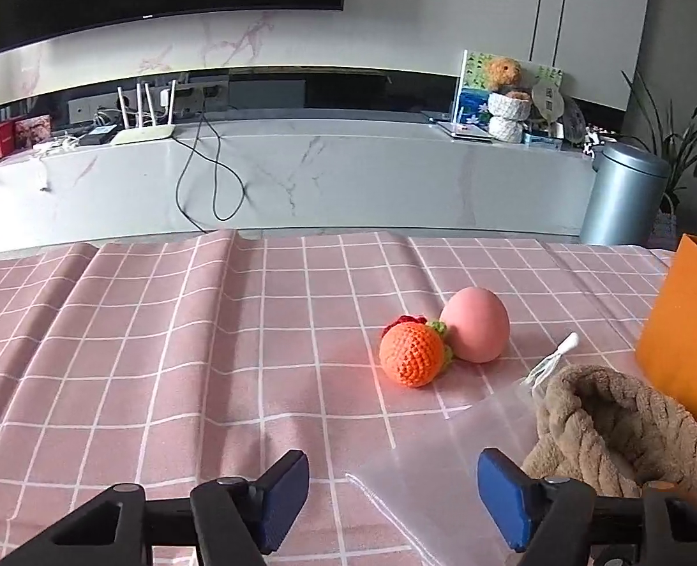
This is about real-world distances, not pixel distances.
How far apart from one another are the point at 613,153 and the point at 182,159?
1345mm

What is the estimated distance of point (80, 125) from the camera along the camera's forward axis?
146.6cm

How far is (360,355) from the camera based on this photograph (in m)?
0.337

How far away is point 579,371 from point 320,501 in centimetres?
16.3

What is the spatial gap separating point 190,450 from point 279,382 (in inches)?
3.13

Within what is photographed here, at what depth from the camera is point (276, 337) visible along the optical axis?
0.351 meters

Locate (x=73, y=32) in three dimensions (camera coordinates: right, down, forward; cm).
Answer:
(-92.1, -85.6, 122.1)

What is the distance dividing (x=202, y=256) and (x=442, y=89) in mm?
1408

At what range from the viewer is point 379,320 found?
0.378 metres

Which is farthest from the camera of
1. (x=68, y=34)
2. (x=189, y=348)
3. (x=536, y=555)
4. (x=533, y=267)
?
(x=68, y=34)

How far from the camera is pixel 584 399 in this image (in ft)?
0.822

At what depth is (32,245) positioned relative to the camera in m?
1.392

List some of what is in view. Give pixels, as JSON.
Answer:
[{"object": "clear plastic bag", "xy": [442, 482]}]

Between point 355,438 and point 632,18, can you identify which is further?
point 632,18

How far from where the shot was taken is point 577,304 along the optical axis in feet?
1.366

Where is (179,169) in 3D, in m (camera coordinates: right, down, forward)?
(-0.517, -0.355, 1.362)

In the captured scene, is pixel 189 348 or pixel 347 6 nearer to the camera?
pixel 189 348

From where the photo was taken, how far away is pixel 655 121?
1.654m
